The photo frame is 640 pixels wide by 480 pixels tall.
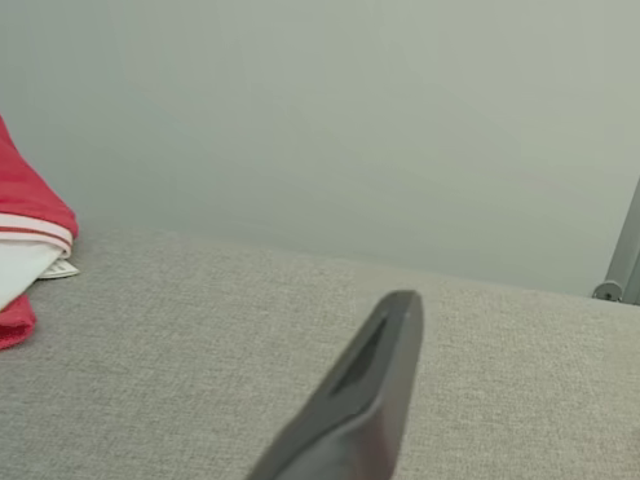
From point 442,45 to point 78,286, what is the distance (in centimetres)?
41.5

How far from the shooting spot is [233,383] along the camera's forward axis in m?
0.313

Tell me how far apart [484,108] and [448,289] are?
11.90 inches

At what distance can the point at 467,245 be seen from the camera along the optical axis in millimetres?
726

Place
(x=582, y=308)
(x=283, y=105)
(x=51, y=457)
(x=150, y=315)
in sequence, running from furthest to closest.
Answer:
(x=283, y=105) → (x=582, y=308) → (x=150, y=315) → (x=51, y=457)

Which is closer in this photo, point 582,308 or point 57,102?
point 582,308

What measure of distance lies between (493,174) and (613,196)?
14.2cm

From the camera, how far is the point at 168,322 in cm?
35.4

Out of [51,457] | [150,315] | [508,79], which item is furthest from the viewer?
[508,79]

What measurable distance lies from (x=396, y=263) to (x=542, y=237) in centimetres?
17.4

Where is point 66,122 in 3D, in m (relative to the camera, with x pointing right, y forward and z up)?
(-0.247, 0.749, 0.118)

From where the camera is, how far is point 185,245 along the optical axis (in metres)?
0.445

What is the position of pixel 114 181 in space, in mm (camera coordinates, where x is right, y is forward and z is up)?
(-209, 770, 60)

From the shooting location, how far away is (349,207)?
2.406 feet

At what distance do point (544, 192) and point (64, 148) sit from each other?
0.508 meters

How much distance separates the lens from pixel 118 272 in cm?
40.0

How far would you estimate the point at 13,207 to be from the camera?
15.97 inches

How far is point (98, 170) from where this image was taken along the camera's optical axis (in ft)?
2.513

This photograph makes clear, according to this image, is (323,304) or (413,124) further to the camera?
(413,124)

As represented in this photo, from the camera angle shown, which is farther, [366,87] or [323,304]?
[366,87]

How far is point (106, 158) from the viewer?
759mm

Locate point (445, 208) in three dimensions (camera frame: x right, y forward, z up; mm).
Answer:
(138, 712, 36)

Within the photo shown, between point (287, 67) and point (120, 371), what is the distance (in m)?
0.433
